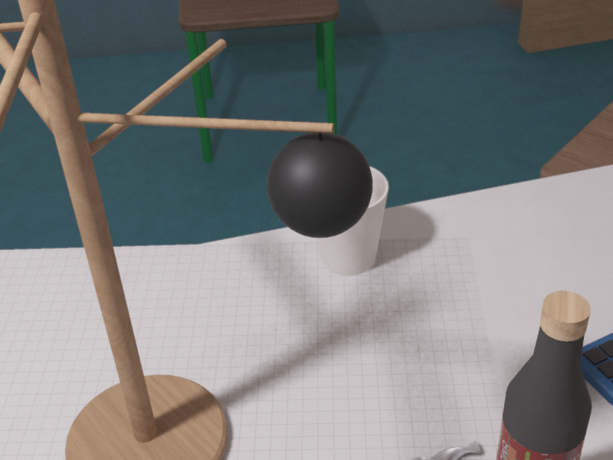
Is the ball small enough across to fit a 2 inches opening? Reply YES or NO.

NO

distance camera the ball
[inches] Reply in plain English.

It's roughly 21 inches from the lens.

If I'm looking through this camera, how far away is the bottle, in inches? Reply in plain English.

Looks like 24 inches.

